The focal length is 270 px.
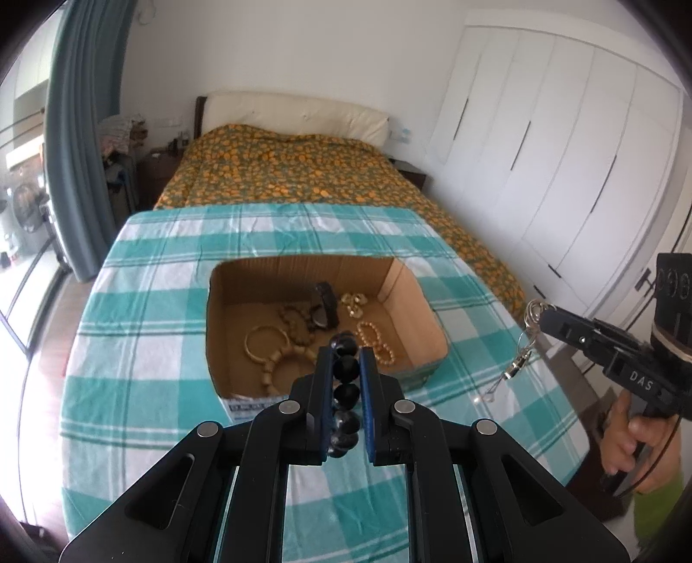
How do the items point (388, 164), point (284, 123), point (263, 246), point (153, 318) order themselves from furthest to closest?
point (388, 164)
point (284, 123)
point (263, 246)
point (153, 318)

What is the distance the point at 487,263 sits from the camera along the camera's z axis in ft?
4.282

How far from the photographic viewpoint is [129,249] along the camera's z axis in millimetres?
438

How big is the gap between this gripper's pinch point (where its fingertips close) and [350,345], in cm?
1.0

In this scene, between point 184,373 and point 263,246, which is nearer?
point 184,373

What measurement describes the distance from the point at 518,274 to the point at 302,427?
2.267m

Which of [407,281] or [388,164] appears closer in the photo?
[407,281]

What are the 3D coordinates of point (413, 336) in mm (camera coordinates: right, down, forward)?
(110, 77, 403)

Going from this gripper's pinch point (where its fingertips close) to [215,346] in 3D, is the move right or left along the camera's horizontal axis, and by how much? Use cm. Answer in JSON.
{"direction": "left", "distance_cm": 15.1}

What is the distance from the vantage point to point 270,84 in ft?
5.659

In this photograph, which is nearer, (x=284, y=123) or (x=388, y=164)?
(x=284, y=123)

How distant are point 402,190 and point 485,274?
92.5cm

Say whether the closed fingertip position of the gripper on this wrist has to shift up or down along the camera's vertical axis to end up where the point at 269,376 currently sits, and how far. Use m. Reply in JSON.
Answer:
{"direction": "down", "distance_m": 0.076}

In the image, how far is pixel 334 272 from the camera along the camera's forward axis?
1.389 ft

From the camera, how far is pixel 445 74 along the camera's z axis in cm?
201.6

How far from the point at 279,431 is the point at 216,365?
0.785 ft

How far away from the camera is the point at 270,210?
0.662 m

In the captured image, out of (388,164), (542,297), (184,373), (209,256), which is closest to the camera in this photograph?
(184,373)

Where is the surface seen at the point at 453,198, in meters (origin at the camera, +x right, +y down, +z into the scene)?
(1.101, -0.893, 2.413)

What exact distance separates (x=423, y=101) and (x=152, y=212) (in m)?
2.752

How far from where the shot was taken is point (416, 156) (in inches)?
104.96

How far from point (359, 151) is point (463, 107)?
4.059 ft

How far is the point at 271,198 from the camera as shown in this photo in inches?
53.03

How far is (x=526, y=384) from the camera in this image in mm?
403

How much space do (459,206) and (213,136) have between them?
2271 millimetres

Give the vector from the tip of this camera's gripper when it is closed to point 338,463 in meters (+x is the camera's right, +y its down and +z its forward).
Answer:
(-0.006, 0.173, 0.137)

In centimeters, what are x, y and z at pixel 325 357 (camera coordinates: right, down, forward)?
(-0.8, 3.0, 11.1)
